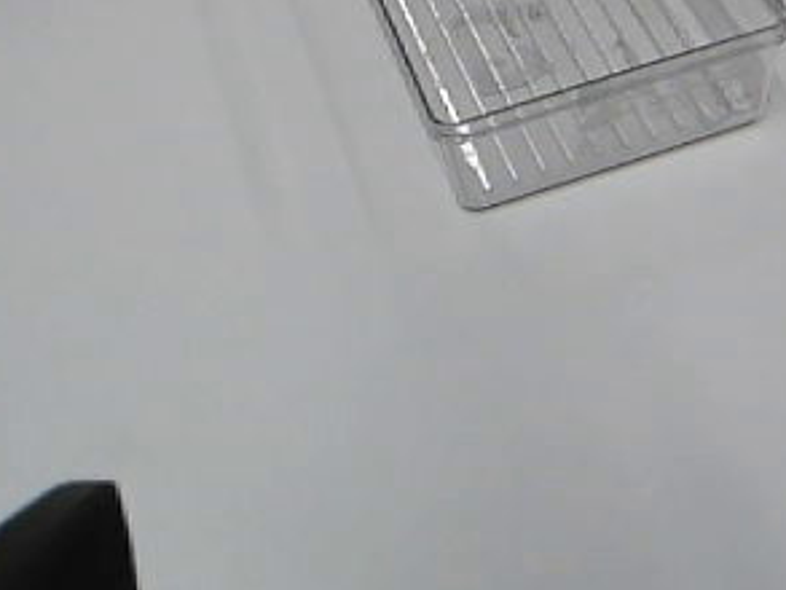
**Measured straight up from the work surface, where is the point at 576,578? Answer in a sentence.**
It's 0.0 centimeters up.

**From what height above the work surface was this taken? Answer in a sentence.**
It's 35.7 centimeters up.

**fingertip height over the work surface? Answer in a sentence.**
I'd estimate 24.6 centimeters.

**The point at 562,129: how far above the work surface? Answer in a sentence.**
It's 2.7 centimeters up.

